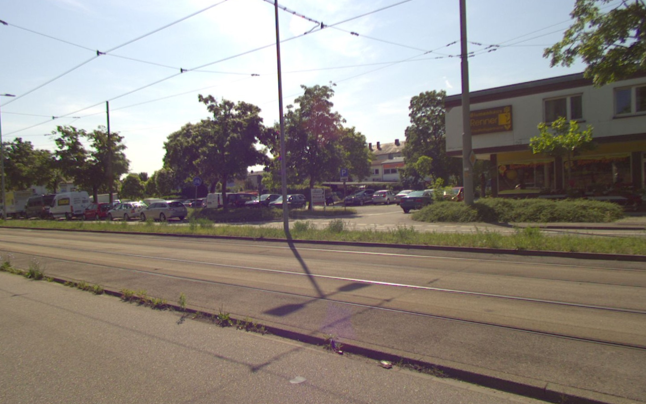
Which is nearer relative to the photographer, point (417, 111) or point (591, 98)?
point (591, 98)

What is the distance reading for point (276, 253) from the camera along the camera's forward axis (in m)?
11.8

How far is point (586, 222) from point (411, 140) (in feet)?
127

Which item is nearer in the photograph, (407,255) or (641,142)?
(407,255)

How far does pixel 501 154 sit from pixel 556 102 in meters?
4.39

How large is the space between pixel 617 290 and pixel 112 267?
9.70 m

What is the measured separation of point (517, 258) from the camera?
9.61 metres

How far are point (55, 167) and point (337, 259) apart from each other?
41.2 m

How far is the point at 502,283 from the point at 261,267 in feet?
15.4

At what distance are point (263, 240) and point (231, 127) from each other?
16.3 meters

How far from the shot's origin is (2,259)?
12599 millimetres

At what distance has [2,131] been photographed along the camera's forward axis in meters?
32.9

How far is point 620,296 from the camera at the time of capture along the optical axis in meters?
6.27

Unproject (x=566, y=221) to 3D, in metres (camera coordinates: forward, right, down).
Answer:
(18.21, 9.26, 0.74)

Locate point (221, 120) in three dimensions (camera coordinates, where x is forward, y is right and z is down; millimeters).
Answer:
(31994, -7383, -5748)

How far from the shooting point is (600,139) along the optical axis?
79.8 ft

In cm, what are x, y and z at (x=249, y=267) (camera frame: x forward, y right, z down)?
(959, -161, 138)

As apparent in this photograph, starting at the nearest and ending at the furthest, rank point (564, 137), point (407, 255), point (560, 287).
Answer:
point (560, 287) → point (407, 255) → point (564, 137)

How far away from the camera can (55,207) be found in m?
41.5

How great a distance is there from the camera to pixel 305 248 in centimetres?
1273

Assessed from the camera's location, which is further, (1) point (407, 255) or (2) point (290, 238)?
(2) point (290, 238)

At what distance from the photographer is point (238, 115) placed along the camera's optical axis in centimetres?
3252

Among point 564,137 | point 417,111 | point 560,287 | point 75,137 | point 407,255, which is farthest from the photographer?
point 417,111
